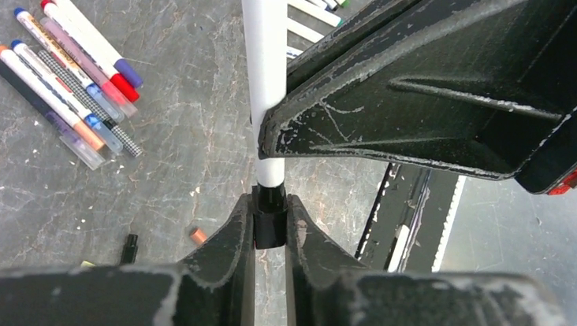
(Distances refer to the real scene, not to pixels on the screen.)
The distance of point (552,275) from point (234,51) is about 610 millimeters.
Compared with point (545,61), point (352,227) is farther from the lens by 337 millimeters.
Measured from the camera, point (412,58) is 84 millimeters away.
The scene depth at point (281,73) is 84 millimeters.
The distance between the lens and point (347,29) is 92 millimeters.
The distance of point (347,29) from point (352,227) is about 364 millimeters.
